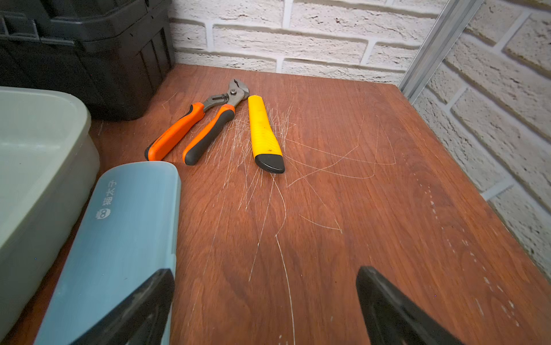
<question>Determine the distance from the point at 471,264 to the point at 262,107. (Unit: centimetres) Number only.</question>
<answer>29.2</answer>
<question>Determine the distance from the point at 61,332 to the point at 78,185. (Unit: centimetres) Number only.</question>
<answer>10.4</answer>
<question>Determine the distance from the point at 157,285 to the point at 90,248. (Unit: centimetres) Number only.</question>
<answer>11.7</answer>
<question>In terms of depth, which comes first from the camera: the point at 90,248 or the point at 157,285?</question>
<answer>point at 157,285</answer>
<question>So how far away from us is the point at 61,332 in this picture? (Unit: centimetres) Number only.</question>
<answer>12.4</answer>
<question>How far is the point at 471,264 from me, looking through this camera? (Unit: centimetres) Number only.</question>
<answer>19.2</answer>
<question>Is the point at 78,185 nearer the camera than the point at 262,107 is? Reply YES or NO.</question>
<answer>YES.</answer>
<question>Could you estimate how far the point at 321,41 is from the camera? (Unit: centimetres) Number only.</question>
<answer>37.2</answer>
